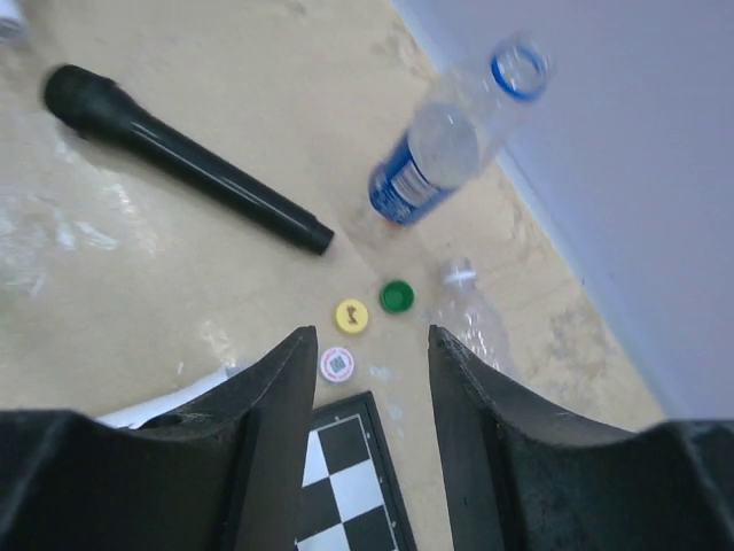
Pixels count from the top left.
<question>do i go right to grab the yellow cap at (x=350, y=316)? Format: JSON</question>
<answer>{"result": false}</answer>
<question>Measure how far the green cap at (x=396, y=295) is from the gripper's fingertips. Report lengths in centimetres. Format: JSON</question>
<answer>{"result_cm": 26.4}</answer>
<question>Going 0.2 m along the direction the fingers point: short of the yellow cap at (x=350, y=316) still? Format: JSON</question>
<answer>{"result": false}</answer>
